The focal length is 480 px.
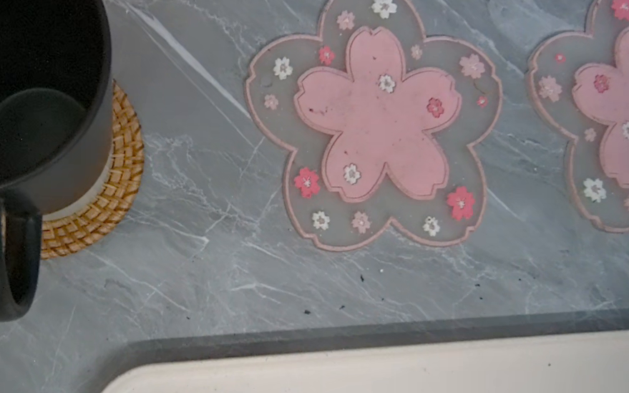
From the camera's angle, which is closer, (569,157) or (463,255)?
(463,255)

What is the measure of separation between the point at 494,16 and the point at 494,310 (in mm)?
170

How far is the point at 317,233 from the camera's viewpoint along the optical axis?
27.2cm

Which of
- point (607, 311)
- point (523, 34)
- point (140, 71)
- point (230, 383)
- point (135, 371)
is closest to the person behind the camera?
point (135, 371)

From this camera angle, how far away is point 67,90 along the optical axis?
0.23 m

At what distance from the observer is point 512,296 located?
0.30m

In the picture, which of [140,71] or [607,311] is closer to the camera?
[140,71]

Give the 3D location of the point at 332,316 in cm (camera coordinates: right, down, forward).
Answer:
(0.7, 6.2, 26.6)

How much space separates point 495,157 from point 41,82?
0.26 metres

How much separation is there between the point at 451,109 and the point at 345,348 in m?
0.15

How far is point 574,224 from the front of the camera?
0.33 m

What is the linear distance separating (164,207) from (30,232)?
0.08 m

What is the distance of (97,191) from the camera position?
22.7 centimetres

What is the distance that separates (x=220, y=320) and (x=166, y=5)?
0.17 m

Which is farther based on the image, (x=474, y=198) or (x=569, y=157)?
(x=569, y=157)

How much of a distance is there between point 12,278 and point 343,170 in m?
0.18

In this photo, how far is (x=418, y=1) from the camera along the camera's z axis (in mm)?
325

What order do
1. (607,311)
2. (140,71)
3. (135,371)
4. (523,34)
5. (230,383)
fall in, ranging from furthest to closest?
(523,34) → (607,311) → (140,71) → (230,383) → (135,371)

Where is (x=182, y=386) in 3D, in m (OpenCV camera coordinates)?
(-0.068, 0.091, 0.230)

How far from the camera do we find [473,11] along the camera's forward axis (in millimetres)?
336

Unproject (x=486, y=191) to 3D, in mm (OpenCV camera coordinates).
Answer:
(95, -1, 310)

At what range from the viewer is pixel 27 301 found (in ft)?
0.54

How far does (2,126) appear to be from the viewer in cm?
22.1
